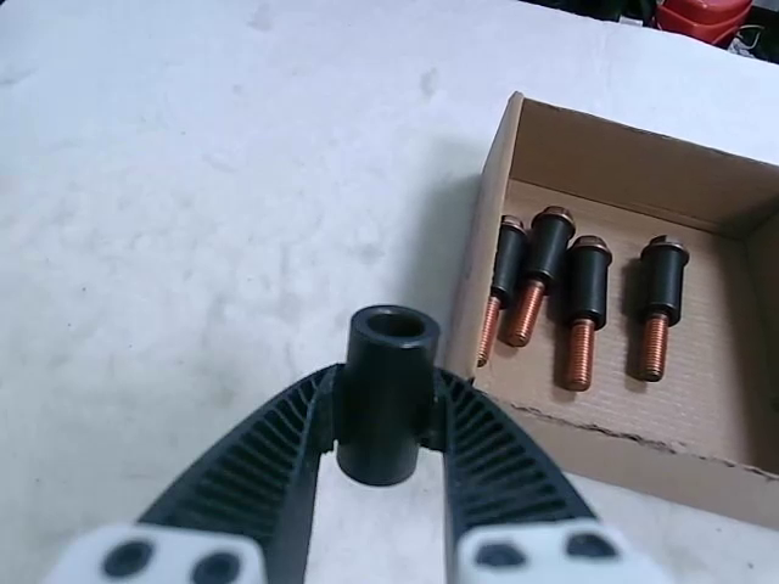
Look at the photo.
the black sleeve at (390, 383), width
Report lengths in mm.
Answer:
Approximately 20 mm.
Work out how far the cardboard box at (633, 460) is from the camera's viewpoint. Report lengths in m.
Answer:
Approximately 0.183 m.
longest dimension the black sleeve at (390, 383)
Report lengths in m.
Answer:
Approximately 0.042 m.
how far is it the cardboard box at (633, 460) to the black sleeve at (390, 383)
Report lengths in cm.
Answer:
Approximately 10.8 cm.
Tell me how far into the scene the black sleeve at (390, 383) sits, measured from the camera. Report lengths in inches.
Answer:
Approximately 4.6 in.
